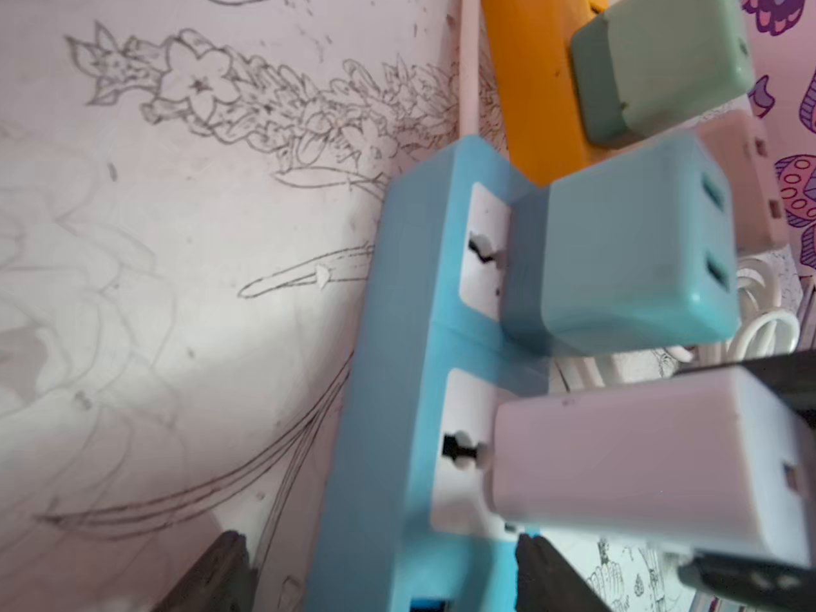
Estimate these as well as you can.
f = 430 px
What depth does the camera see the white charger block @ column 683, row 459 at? 7.3cm
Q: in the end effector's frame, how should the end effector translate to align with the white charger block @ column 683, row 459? 5.0cm to the right / 3.4cm up
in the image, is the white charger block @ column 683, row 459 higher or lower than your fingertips higher
